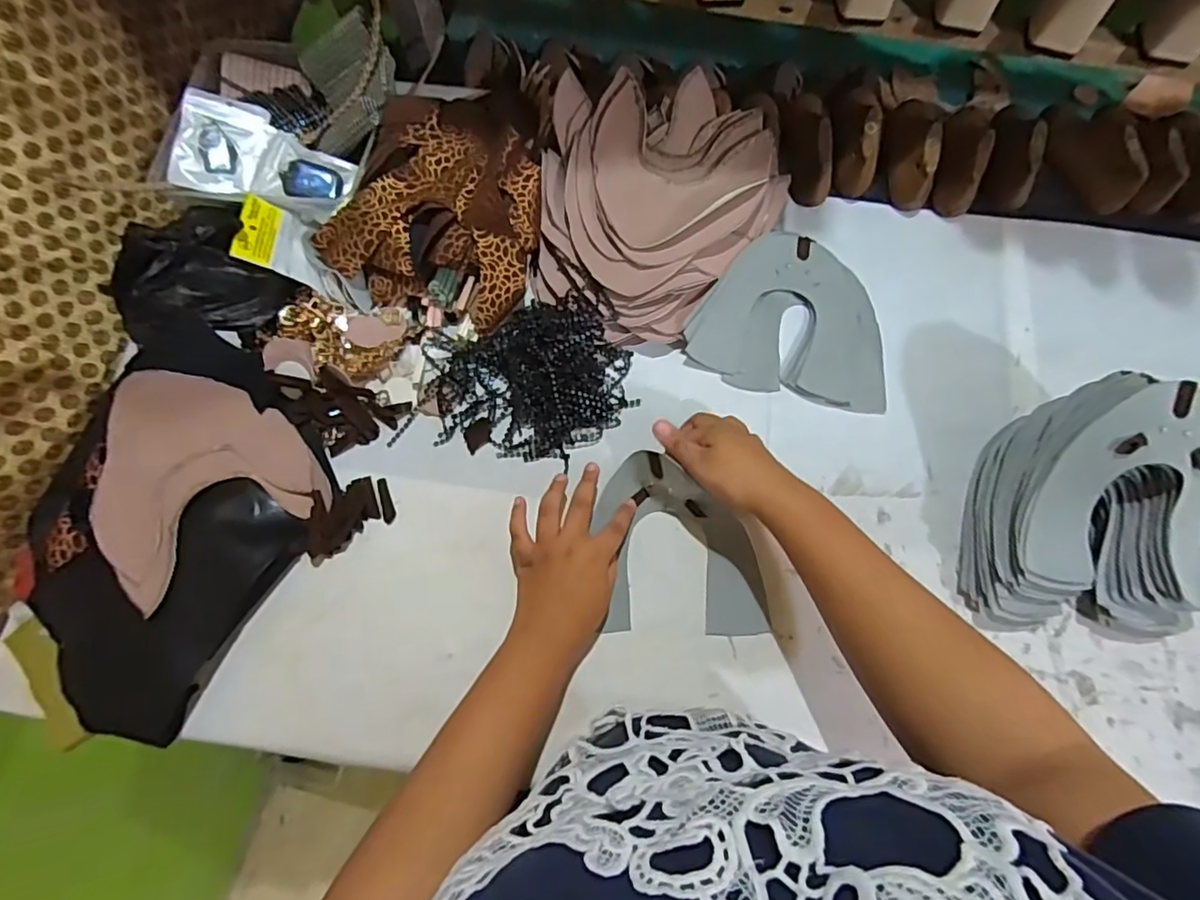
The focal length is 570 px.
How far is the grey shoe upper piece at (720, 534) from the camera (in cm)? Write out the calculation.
Opposite edges: (630, 454), (629, 629)
Physical size ≈ 14.4 cm
Size in pixels = √((630 − 629)² + (629 − 454)²) = 175 px
Distance = focal length × physical size / size in pixels = 570 × 14.4 / 175 = 46.9 cm
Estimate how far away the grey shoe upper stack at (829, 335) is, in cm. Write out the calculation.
Opposite edges: (684, 331), (880, 330)
Physical size ≈ 18.7 cm
Size in pixels = √((880 − 684)² + (331 − 330)²) = 196 px
Distance = focal length × physical size / size in pixels = 570 × 18.7 / 196 = 54.4 cm
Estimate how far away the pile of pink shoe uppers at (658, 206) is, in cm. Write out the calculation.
Opposite edges: (627, 66), (627, 346)
Physical size ≈ 27.5 cm
Size in pixels = 346 − 66 = 280 px
Distance = focal length × physical size / size in pixels = 570 × 27.5 / 280 = 56.0 cm
